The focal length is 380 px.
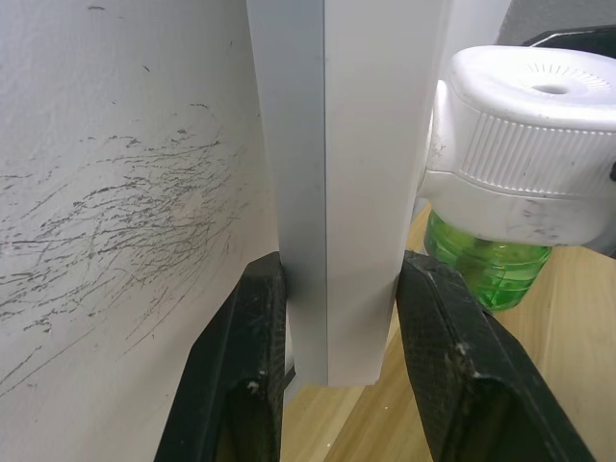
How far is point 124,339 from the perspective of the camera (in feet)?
0.405

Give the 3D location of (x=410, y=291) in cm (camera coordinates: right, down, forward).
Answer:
(2.2, 1.3, 8.1)

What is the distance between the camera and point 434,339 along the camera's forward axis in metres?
0.065

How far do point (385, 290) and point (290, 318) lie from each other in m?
0.025

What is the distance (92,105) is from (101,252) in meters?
0.039

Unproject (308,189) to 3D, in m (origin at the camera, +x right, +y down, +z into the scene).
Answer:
(0.000, -0.008, 0.074)

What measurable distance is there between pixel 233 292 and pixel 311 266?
1.8cm

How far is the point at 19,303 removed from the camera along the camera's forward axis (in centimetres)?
8.6

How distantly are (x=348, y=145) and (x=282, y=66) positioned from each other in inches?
0.69

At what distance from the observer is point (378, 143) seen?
67 mm

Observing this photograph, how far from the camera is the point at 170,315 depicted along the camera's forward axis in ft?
0.470

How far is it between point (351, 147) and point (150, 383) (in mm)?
129

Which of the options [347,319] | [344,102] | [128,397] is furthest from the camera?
[128,397]

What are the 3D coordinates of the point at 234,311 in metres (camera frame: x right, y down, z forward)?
(-0.014, 0.015, 0.071)

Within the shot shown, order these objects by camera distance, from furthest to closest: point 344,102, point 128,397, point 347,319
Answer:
1. point 128,397
2. point 347,319
3. point 344,102

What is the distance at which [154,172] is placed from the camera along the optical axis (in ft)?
0.351

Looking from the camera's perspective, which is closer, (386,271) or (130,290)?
(386,271)

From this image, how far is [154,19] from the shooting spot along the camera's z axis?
89mm

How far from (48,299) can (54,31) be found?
61 mm

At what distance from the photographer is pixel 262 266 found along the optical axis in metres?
0.088

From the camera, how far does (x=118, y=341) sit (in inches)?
4.78

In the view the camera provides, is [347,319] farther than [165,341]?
No
